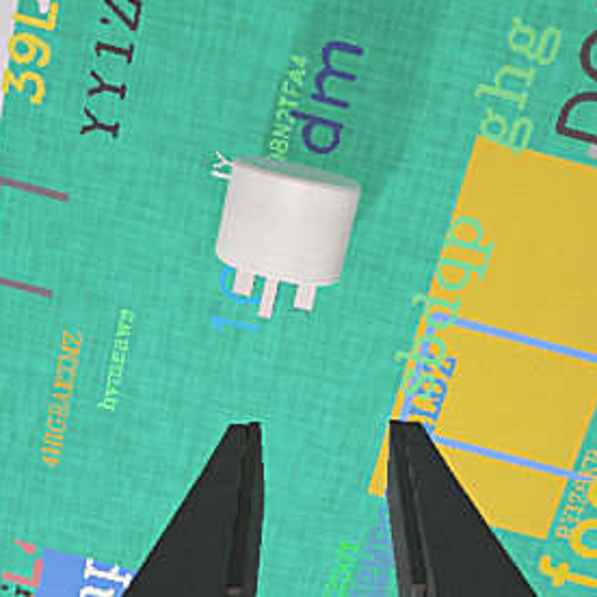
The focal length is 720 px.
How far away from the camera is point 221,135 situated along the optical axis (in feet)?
0.831

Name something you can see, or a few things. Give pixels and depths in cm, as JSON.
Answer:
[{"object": "charger", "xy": [286, 228], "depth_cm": 21.7}]

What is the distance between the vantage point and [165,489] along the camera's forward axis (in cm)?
29.3

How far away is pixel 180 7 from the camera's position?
0.243 meters

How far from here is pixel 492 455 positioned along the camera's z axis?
0.904ft

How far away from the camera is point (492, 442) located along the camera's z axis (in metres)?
0.274

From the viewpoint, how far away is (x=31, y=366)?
285 mm
